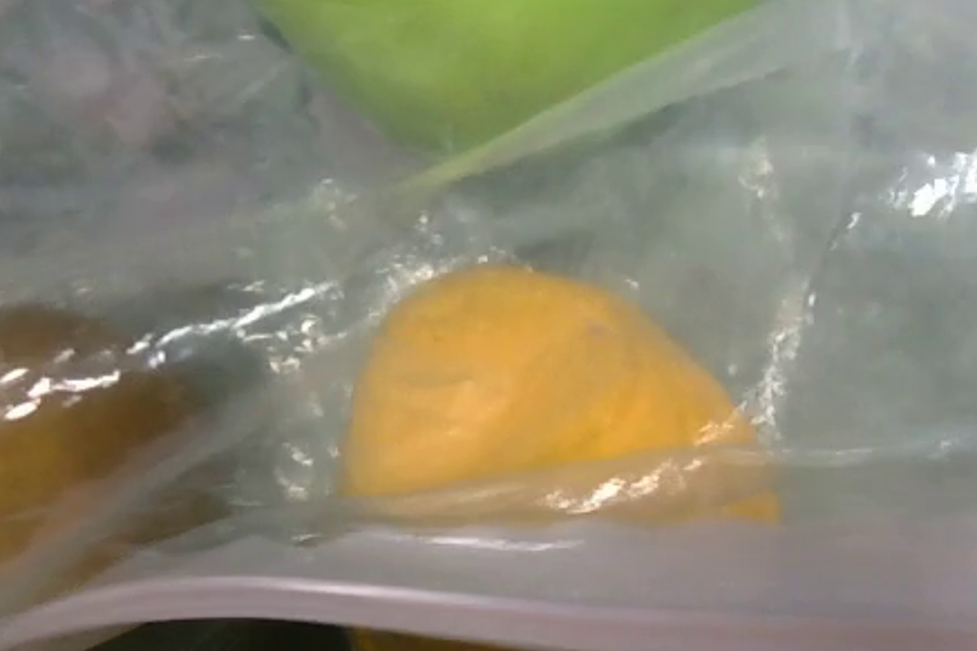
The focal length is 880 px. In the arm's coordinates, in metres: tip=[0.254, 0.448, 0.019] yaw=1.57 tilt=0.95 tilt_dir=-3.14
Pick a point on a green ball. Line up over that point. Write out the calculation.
Green ball: pixel (452, 19)
Spot straight below the gripper: (536, 547)
Offset right in the image ≈ -0.010 m
Offset up in the image ≈ 0.074 m
Image right, in the arm's axes = (cos(yaw), sin(yaw)) = (cos(1.57), sin(1.57)) = (0.001, 1.000)
Image up, in the arm's axes = (-sin(yaw), cos(yaw)) = (-1.000, 0.001)
Move = offset right × image right + offset up × image up = -0.010 × (0.001, 1.000) + 0.074 × (-1.000, 0.001) = (-0.074, -0.010) m
Target = tip + move = (0.254, 0.448) + (-0.074, -0.010) = (0.180, 0.438) m
Length of the move = √((-0.074)² + (-0.010)²) = 0.075 m
Lined up to begin with (within 0.02 m)? 0.075 ≥ 0.02, so no
